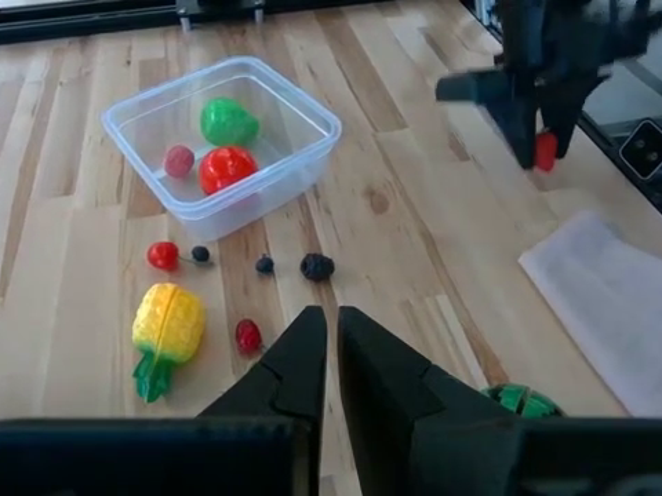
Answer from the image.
**From where this photo was taken, how far away is point [108, 279], in mm? Return JSON.**
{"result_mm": 363}

**From where this photo was taken, how far away is point [221, 186], in mm? Return JSON.**
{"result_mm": 381}

**From where this photo was taken, how far away is point [520, 299], in mm? Return JSON.**
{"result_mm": 371}

**From where this photo was taken, how far away is point [629, 323], in mm? Return JSON.**
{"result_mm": 355}

**From where this photo was taken, how far away is point [345, 334], in mm? Return JSON.**
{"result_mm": 92}

**From where this photo was taken, how far away is point [615, 338], in mm? Return JSON.**
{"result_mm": 347}

**Is the camera more than 500 mm away from point [316, 217]? Return JSON.**
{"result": false}

